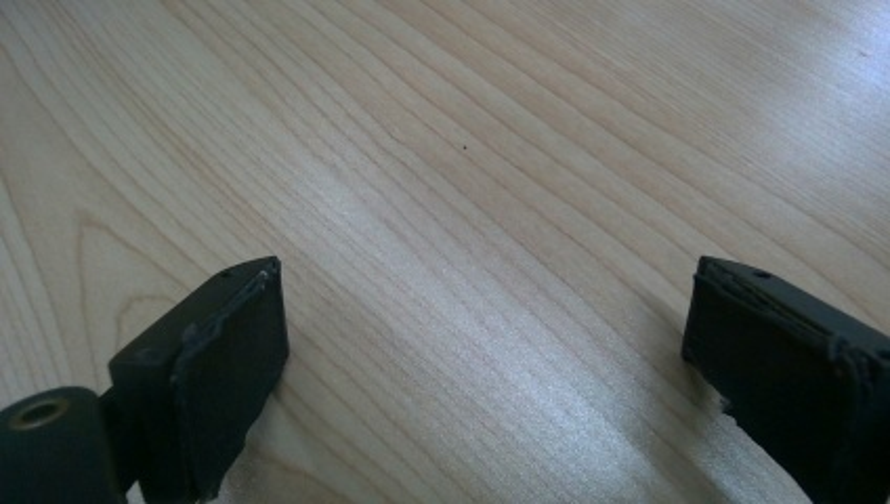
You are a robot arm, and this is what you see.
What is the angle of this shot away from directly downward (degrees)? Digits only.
28

